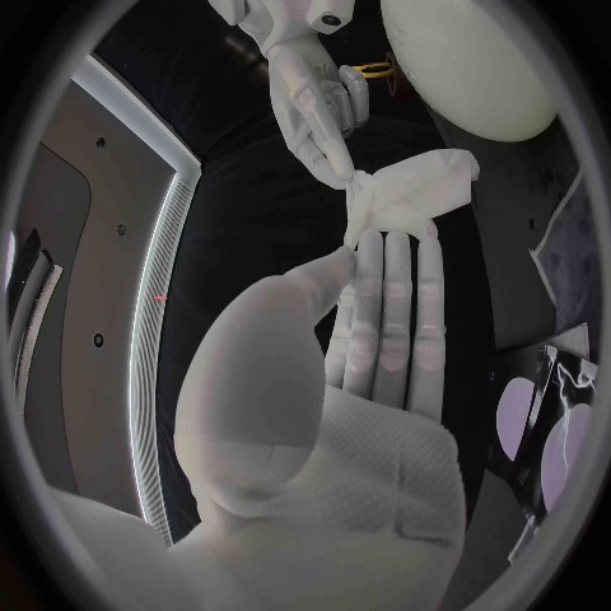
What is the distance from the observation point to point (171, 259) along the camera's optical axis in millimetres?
1067

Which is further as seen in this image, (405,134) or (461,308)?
(405,134)

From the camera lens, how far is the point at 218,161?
110.7cm

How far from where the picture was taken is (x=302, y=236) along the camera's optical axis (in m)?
0.70

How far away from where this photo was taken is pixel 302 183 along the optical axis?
748mm

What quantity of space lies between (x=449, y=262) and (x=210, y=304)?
1111mm

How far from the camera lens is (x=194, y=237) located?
1.04m

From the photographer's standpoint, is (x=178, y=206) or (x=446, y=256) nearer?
(x=446, y=256)

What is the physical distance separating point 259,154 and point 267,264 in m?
0.66

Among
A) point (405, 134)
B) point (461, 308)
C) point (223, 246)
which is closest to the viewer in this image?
point (461, 308)

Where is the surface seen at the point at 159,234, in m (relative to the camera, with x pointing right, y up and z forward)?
(-1.095, 0.426, 0.956)

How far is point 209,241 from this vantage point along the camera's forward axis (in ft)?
3.14

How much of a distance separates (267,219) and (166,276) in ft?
3.03

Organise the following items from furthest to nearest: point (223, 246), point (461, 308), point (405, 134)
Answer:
1. point (223, 246)
2. point (405, 134)
3. point (461, 308)

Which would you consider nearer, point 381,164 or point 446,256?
point 446,256

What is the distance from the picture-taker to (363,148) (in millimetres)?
661

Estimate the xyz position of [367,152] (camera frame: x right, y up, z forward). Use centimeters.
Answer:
(27.7, 57.6, 65.1)

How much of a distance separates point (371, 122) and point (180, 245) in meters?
1.46

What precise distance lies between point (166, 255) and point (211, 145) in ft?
2.68

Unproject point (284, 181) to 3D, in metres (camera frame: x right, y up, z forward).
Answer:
(-0.119, 0.516, 0.793)

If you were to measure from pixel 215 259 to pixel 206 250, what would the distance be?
0.13 m

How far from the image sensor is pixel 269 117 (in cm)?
88.8

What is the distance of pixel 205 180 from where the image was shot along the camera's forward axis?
1.13 meters
